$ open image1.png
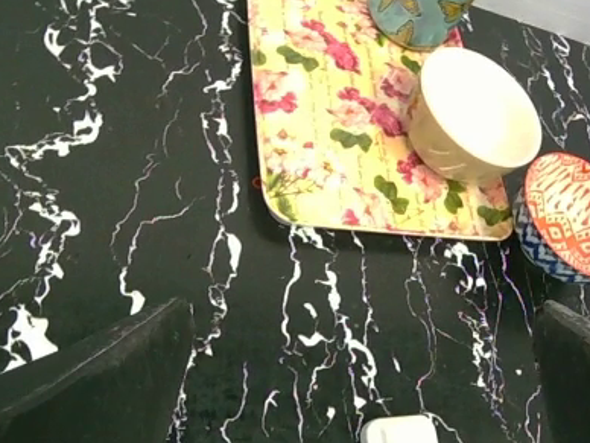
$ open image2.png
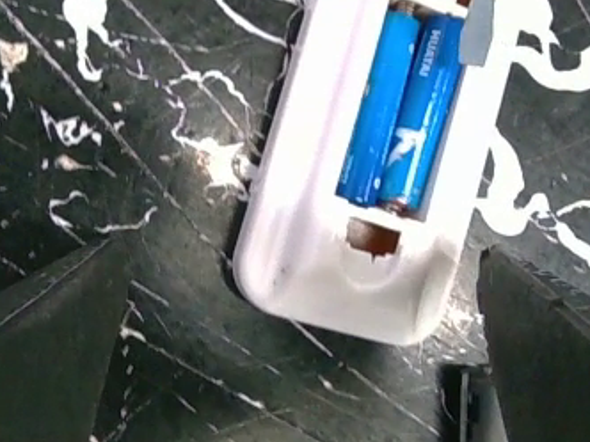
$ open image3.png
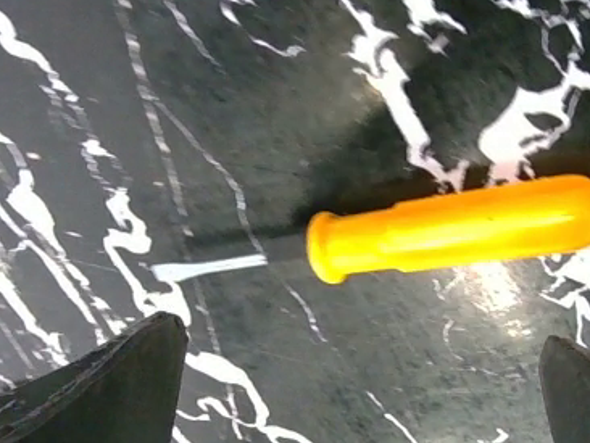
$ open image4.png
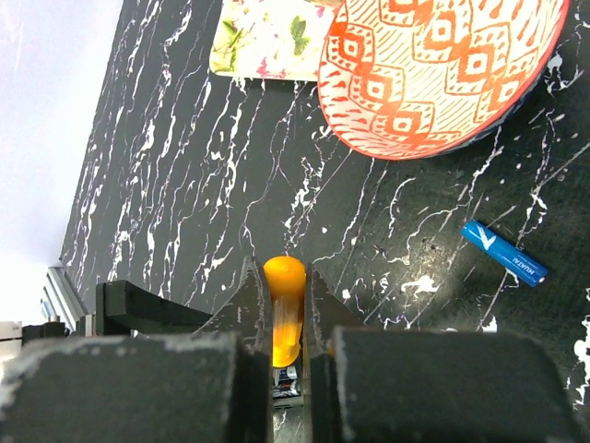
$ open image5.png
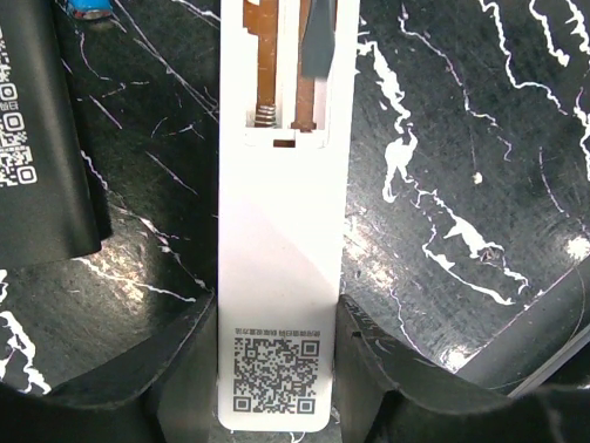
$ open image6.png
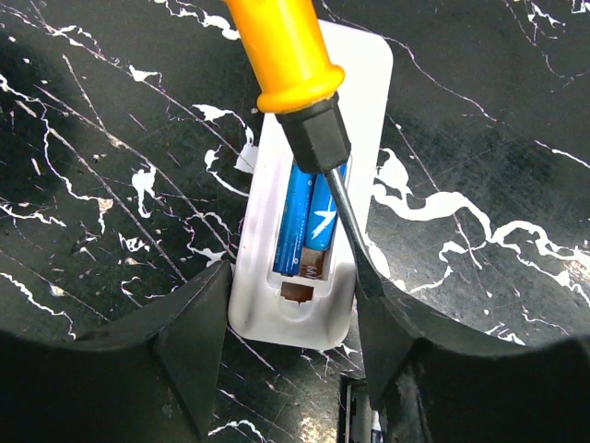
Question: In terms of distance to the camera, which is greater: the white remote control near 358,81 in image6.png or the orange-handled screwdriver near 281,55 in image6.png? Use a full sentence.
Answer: Comparing how far the white remote control near 358,81 in image6.png and the orange-handled screwdriver near 281,55 in image6.png are from the camera, the farther is the white remote control.

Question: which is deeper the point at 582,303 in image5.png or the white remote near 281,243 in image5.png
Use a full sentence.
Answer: Between the point at 582,303 in image5.png and the white remote near 281,243 in image5.png, the greater distance from the camera belongs to the point at 582,303 in image5.png.

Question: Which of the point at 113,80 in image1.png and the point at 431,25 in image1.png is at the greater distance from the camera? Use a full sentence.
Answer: Comparing the point at 431,25 in image1.png and the point at 113,80 in image1.png, the more distant object is the point at 431,25 in image1.png.

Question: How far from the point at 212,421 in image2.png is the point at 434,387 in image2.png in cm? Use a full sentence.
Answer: As the crow flies, the point at 434,387 in image2.png to the point at 212,421 in image2.png is 6 centimetres.

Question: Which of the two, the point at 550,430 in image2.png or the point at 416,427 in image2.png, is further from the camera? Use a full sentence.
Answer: Between the point at 550,430 in image2.png and the point at 416,427 in image2.png, the more distant from the lens is the point at 416,427 in image2.png.

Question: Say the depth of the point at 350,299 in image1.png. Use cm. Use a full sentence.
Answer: The depth of the point at 350,299 in image1.png is 41 centimetres.

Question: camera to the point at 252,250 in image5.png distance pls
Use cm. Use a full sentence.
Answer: In camera coordinates, the point at 252,250 in image5.png has a depth of 13 centimetres.

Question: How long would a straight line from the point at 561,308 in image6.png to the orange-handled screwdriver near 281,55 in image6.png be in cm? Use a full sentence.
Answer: The orange-handled screwdriver near 281,55 in image6.png lies at a distance from the point at 561,308 in image6.png of about 18 centimetres.

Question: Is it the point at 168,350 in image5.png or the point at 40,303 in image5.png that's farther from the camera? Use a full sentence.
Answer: Between the point at 168,350 in image5.png and the point at 40,303 in image5.png, the one lying at greater depth is the point at 40,303 in image5.png.

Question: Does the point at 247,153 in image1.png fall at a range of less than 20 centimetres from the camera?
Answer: no

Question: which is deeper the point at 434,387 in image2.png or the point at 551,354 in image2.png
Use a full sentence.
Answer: Of the pair the point at 434,387 in image2.png and the point at 551,354 in image2.png, the one farther out is the point at 434,387 in image2.png.

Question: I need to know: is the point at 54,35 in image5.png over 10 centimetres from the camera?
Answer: yes

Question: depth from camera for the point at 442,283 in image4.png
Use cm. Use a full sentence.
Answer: The camera sees the point at 442,283 in image4.png at a depth of 20 centimetres.

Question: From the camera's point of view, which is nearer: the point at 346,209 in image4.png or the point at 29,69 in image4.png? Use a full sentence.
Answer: Of the two, the point at 346,209 in image4.png and the point at 29,69 in image4.png, the one nearest the camera is the point at 346,209 in image4.png.

